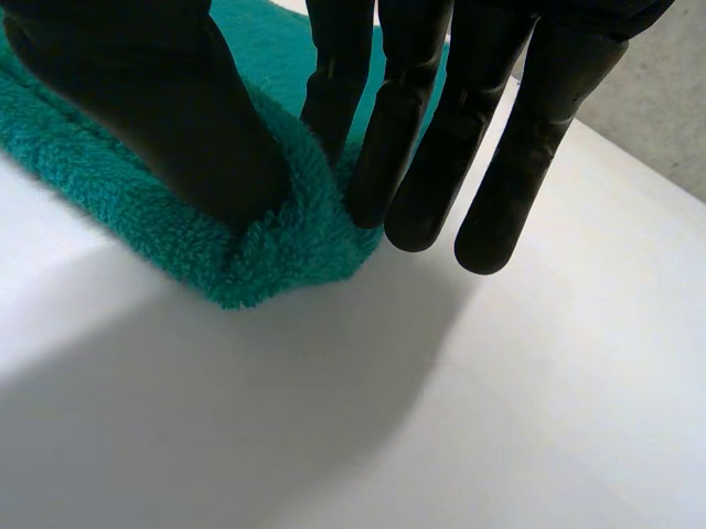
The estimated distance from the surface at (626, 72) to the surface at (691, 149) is 12.1 cm.
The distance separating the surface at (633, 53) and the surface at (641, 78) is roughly 3.1 cm.
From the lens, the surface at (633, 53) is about 51.3 cm away.
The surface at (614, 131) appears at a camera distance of 55.2 cm.
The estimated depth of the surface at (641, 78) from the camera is 51.7 cm.
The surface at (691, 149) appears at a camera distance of 51.8 cm.
